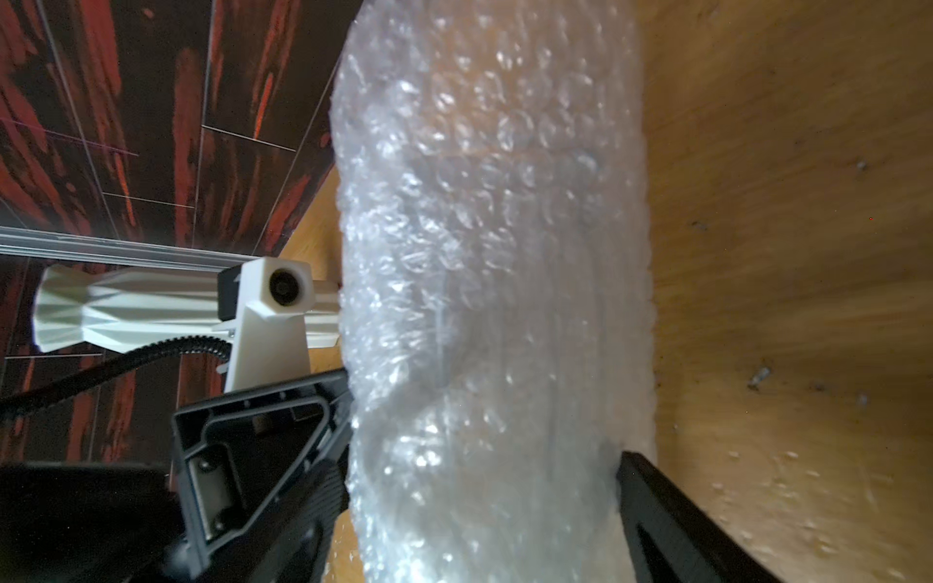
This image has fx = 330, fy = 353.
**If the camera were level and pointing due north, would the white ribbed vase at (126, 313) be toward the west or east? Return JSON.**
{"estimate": "west"}

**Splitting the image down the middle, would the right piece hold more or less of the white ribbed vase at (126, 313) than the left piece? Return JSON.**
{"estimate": "less"}

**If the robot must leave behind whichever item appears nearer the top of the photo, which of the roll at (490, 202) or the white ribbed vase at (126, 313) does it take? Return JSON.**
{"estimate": "the white ribbed vase"}

